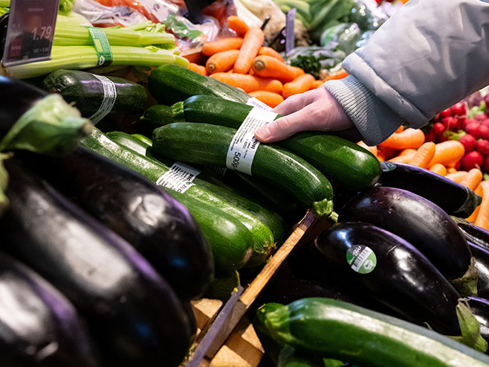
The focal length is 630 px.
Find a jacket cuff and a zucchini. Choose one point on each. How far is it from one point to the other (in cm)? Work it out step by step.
Jacket cuff: pixel (364, 109), depth ≈ 65.5 cm
Zucchini: pixel (407, 356), depth ≈ 45.5 cm
Offset in the image plane ≈ 19.7 cm
Depth offset = 65.5 - 45.5 = 20.0 cm
Straight-line distance = sqrt(offset in the image plane^2 + depth offset^2) = sqrt(19.7^2 + 20.0^2) = 28.1 cm
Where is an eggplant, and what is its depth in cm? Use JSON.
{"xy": [94, 275], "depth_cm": 36.5}
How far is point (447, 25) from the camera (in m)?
0.630
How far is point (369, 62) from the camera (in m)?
0.659
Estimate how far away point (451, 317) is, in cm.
51.4
